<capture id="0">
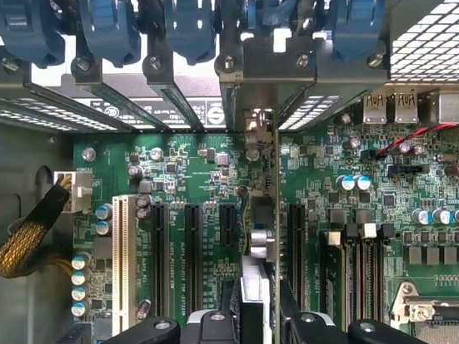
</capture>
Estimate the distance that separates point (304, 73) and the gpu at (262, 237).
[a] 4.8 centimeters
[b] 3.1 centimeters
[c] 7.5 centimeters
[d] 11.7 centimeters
c
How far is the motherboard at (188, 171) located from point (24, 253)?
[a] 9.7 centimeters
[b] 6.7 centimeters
a
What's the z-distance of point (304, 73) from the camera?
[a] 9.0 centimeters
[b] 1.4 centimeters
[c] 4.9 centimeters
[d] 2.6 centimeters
a
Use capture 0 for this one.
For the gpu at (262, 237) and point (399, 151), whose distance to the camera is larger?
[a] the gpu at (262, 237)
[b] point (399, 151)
b
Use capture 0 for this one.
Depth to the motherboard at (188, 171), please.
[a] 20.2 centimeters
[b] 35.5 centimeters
a
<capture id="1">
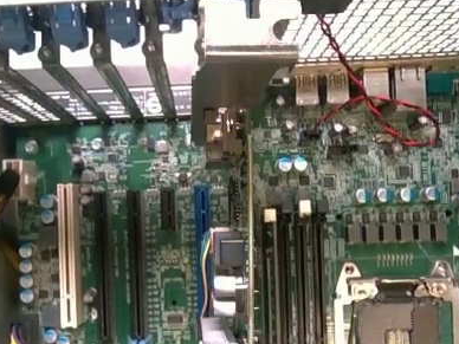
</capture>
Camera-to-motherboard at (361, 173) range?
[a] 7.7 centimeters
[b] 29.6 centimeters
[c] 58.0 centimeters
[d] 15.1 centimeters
b
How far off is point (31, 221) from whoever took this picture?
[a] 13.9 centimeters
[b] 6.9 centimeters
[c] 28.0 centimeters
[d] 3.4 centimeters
c
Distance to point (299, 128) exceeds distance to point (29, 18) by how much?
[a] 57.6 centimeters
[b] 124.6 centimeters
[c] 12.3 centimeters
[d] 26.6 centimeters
c
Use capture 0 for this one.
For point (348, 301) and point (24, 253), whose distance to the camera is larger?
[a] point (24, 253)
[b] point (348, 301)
b
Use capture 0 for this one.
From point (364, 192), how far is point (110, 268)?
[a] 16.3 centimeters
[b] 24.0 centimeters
a
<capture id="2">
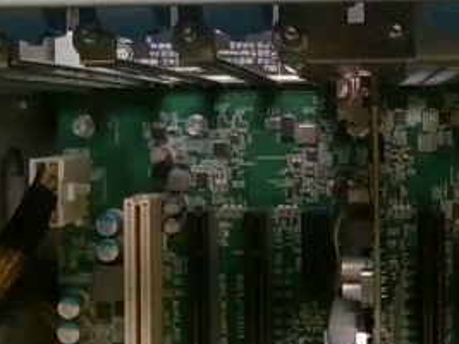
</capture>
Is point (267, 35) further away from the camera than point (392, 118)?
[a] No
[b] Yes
a
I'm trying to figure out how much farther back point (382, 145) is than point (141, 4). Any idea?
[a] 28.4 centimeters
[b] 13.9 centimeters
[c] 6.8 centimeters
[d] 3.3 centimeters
b
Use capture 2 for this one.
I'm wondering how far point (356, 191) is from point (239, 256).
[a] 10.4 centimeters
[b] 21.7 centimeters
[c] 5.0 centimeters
c
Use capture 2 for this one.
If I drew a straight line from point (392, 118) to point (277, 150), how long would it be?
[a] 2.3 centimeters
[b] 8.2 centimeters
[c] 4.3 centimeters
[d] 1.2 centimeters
c
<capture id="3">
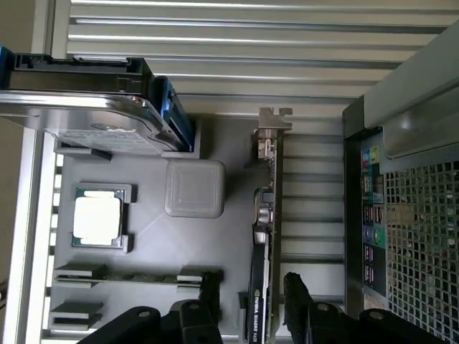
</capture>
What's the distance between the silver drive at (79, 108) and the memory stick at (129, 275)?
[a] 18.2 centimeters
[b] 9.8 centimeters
a
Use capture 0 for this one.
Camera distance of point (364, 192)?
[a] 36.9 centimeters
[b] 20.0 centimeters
b
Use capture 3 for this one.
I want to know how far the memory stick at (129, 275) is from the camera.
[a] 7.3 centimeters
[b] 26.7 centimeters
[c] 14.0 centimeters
b
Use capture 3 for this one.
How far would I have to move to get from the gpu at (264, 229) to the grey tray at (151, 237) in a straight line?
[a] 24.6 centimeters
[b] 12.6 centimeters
b
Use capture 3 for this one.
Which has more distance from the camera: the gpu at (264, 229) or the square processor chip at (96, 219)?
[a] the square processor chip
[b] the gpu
a
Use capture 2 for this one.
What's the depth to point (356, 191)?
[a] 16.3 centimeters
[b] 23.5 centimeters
b
